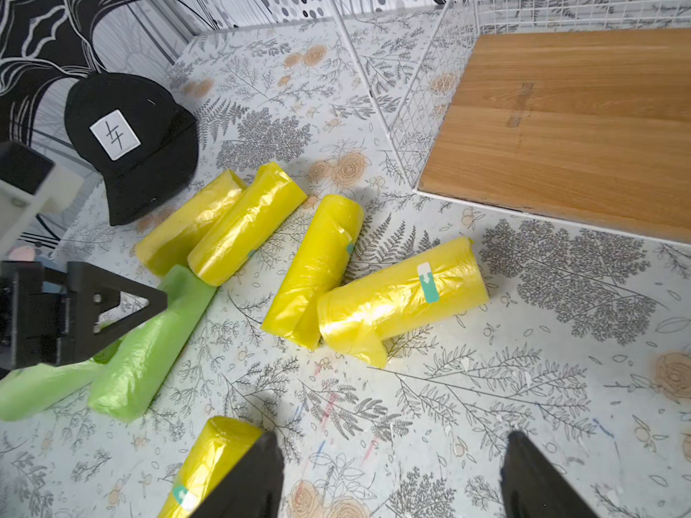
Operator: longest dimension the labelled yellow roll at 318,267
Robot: 12.7 centimetres
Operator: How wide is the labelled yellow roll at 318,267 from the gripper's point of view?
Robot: 4.6 centimetres
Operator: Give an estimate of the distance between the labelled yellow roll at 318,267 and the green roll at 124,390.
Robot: 22.4 centimetres
